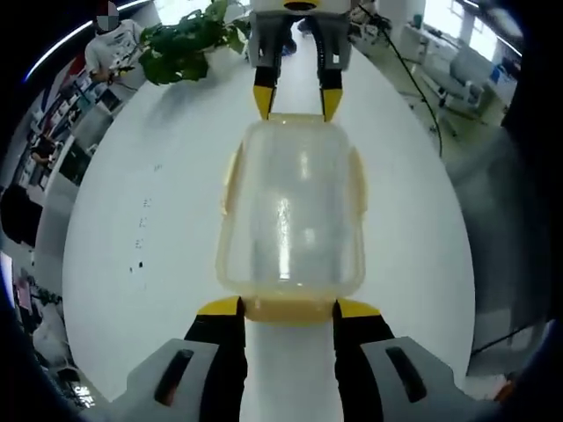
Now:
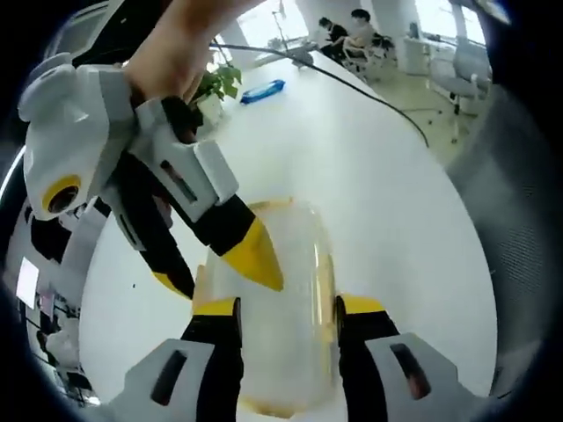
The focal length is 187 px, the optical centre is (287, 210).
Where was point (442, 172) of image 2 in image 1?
[444, 170]
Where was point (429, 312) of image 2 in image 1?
[436, 269]
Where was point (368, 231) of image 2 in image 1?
[397, 206]
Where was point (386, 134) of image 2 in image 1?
[403, 127]
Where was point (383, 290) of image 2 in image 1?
[409, 251]
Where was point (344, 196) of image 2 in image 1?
[378, 175]
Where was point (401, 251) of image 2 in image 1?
[419, 224]
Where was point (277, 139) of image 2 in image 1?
[303, 106]
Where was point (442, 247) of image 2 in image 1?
[443, 225]
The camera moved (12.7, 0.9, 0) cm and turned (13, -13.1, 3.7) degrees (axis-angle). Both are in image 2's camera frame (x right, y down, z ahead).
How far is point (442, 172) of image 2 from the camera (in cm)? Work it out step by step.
Match in image 1: (444, 170)
Lens distortion: too large to triangulate
Depth by eye ≈ 20.2 cm
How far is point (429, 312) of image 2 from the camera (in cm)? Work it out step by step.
Match in image 1: (436, 269)
Lens distortion: too large to triangulate
Depth by eye ≈ 12.3 cm
